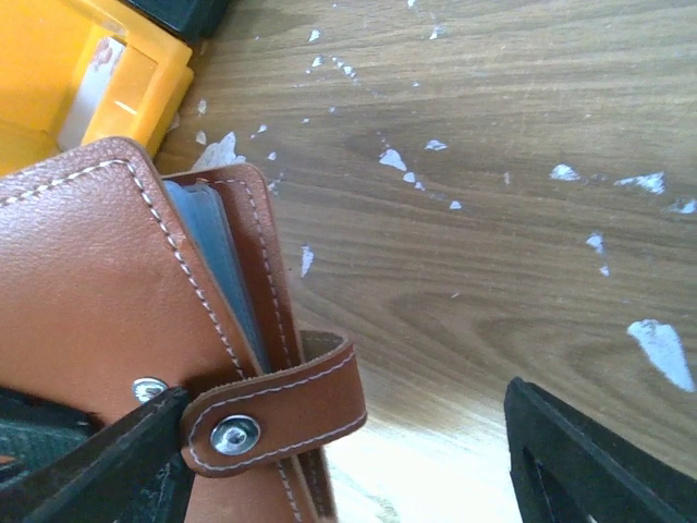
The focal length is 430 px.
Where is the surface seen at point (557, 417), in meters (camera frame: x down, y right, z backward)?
(0.027, 0.036, -0.074)

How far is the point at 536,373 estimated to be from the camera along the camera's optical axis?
0.14 meters

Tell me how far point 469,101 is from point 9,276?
0.15 metres

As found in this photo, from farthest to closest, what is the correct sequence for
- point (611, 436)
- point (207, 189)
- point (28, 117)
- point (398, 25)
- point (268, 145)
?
1. point (28, 117)
2. point (268, 145)
3. point (398, 25)
4. point (207, 189)
5. point (611, 436)

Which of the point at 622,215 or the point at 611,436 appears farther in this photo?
the point at 622,215

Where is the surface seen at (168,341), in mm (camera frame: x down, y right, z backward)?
(16, -37, -86)

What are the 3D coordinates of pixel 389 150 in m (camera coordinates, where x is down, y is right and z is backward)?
(-0.048, 0.017, -0.181)

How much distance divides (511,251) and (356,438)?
0.10m

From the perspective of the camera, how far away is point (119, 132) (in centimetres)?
22.6

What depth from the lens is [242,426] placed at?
7.9 centimetres

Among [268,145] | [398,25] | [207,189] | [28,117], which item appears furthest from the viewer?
[28,117]

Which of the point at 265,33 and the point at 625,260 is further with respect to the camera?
the point at 265,33

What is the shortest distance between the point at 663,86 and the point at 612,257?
0.184ft

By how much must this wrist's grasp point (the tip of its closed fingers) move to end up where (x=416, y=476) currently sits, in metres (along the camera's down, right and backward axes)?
(0.047, 0.024, -0.063)

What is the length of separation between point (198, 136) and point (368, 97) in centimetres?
11.2

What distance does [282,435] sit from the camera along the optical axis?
0.08m

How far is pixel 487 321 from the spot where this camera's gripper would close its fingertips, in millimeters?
76

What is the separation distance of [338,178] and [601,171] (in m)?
0.10

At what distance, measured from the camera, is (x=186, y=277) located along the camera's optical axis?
81 millimetres

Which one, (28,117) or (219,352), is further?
(28,117)

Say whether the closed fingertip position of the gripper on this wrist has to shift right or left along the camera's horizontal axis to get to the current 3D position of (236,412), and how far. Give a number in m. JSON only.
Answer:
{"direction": "left", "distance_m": 0.022}

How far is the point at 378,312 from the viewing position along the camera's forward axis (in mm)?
175

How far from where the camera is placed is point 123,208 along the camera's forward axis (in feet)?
0.25

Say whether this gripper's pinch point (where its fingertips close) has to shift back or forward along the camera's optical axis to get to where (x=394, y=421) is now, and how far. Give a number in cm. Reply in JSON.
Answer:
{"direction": "forward", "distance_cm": 7.0}

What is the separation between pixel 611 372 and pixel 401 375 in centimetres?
7.1

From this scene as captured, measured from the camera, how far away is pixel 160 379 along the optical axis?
0.09m

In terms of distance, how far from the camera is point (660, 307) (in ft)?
0.42
